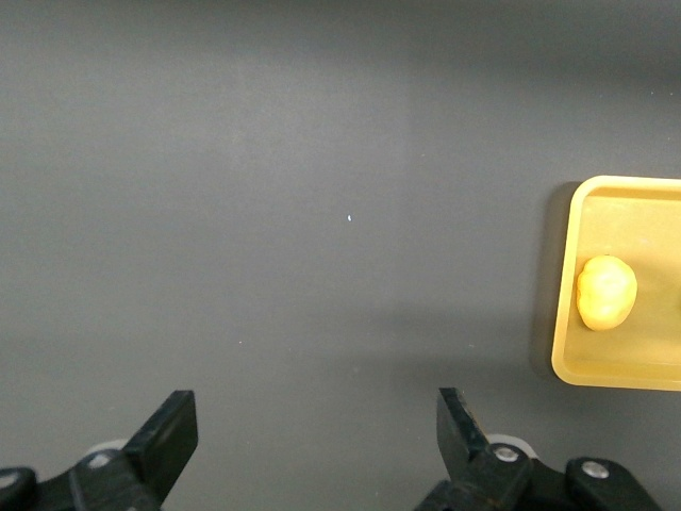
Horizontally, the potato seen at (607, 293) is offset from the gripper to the right.
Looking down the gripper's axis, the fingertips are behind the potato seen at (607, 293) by 31cm.
